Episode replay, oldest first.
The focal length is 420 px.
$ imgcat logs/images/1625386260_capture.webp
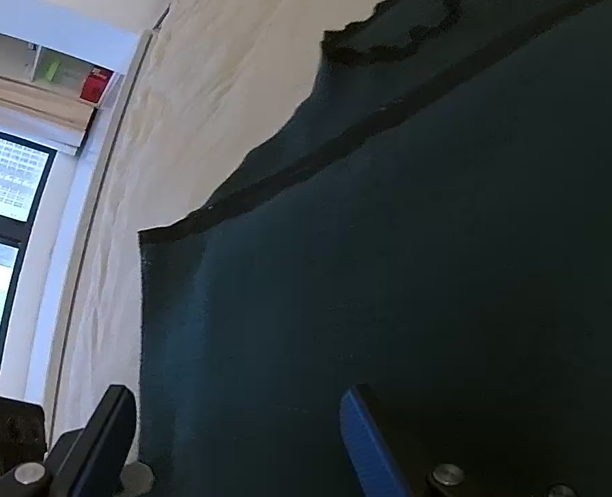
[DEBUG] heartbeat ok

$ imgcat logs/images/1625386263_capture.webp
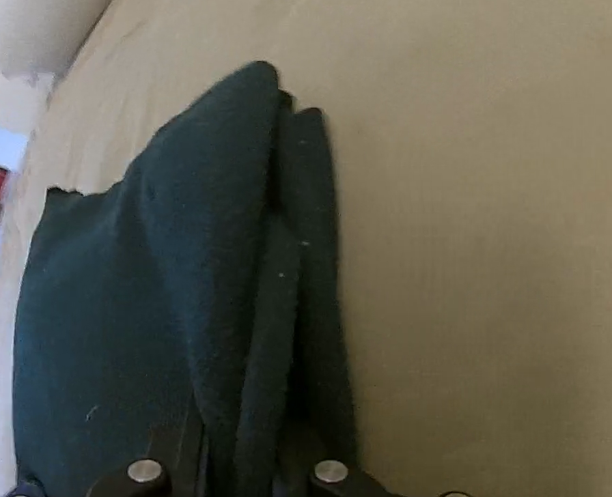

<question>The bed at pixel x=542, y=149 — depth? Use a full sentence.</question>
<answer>The z-distance from the camera to the bed at pixel x=542, y=149 is 8.3 centimetres.</answer>
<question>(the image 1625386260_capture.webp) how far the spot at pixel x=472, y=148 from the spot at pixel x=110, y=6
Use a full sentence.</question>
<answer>The direct distance between the spot at pixel x=472, y=148 and the spot at pixel x=110, y=6 works out to 204.8 centimetres.</answer>
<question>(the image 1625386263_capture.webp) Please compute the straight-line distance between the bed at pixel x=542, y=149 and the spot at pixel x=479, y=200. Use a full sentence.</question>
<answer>Measured in 3D, the distance from the bed at pixel x=542, y=149 to the spot at pixel x=479, y=200 is 2.0 centimetres.</answer>
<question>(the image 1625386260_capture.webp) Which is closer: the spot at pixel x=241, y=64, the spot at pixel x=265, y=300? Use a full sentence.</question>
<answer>From the camera's viewpoint, the closer of the spot at pixel x=241, y=64 and the spot at pixel x=265, y=300 is the spot at pixel x=265, y=300.</answer>
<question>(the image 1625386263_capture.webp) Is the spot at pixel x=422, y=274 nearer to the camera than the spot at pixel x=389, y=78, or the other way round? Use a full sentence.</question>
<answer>Looking at the spot at pixel x=389, y=78 and the spot at pixel x=422, y=274, what sits nearer the lens is the spot at pixel x=422, y=274.</answer>
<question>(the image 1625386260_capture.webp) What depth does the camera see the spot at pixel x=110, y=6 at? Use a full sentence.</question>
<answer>Judging by eye, the spot at pixel x=110, y=6 is 157.6 centimetres from the camera.</answer>
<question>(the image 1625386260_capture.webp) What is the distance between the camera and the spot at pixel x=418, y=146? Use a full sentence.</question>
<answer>The camera is separated from the spot at pixel x=418, y=146 by 16.7 centimetres.</answer>
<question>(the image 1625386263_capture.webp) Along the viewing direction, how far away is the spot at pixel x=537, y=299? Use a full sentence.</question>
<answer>Seen from the camera, the spot at pixel x=537, y=299 lies at a depth of 7.6 centimetres.</answer>
